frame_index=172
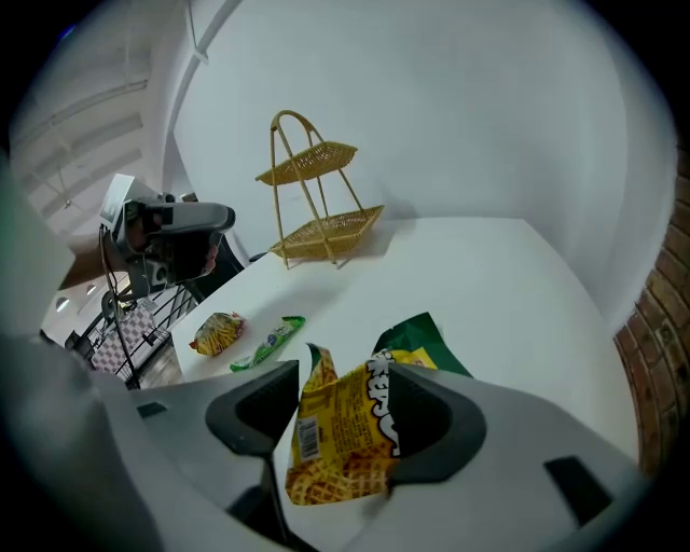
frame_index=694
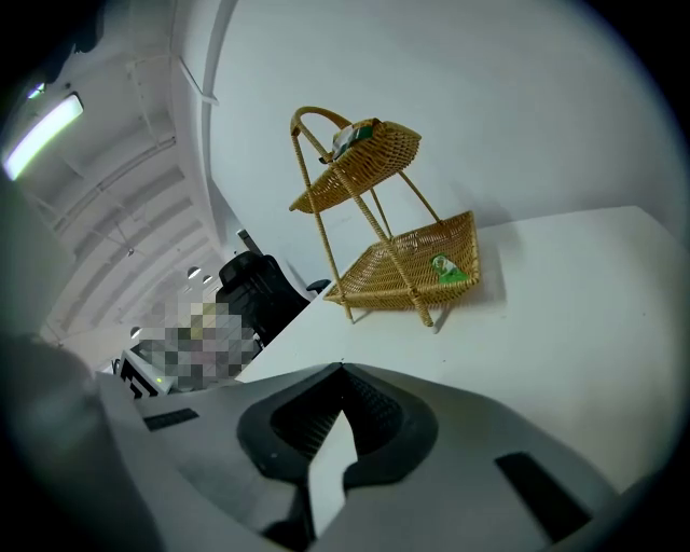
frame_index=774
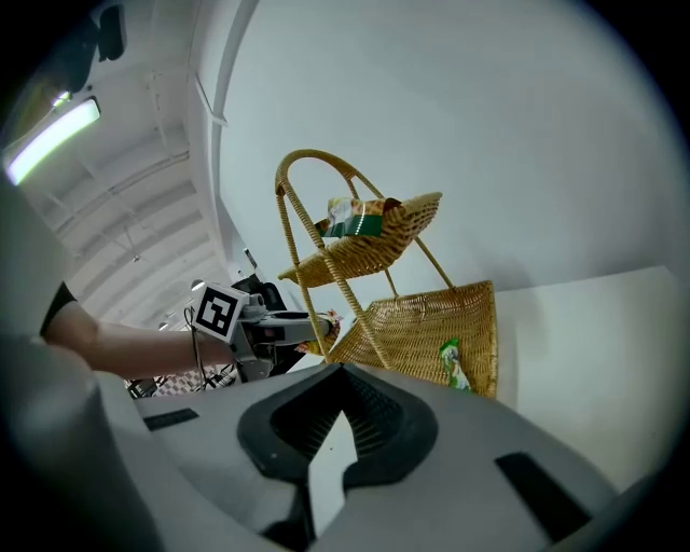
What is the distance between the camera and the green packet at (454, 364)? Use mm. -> 149 millimeters.
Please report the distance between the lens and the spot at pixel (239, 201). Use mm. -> 1084 millimeters.
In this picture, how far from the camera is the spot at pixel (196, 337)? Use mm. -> 188 millimeters.
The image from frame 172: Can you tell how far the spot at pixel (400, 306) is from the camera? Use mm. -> 193 millimeters.
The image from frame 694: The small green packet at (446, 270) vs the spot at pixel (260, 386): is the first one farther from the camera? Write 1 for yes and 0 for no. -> 1
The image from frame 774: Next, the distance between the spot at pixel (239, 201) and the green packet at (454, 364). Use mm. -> 1518 millimeters.
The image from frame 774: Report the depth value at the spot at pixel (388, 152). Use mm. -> 305 millimeters.
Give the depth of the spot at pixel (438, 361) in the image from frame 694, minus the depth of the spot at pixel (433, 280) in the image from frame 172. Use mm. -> -66 millimeters.
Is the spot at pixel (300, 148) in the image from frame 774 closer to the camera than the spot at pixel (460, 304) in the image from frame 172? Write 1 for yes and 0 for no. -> 0
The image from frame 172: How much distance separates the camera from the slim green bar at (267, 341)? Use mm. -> 180 millimeters.
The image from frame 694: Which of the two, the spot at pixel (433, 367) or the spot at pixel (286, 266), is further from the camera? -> The spot at pixel (286, 266).
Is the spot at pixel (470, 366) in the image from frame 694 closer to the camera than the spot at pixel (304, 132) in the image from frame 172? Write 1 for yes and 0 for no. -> 1
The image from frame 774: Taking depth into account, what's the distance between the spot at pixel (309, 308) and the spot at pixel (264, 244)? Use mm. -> 1169 millimeters.
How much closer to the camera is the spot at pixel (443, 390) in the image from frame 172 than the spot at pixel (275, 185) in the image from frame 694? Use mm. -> 702 millimeters.
